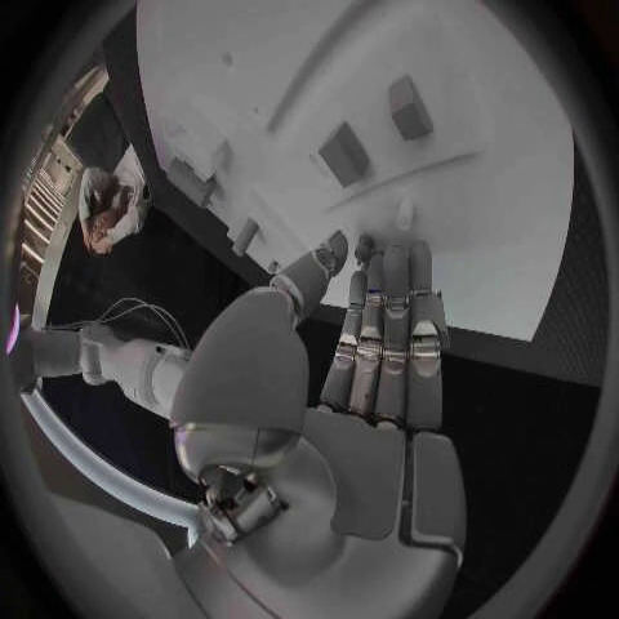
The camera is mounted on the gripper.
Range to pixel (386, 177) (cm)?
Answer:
7.9 centimeters, roughly.
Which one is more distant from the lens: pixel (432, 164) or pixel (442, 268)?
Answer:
Farther: pixel (442, 268)
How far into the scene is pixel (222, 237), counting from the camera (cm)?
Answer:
Its depth is about 36.0 centimeters.
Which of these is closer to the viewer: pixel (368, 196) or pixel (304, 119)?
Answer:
The nearer one is pixel (304, 119).
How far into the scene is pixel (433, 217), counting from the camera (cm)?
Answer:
Around 8.7 centimeters.
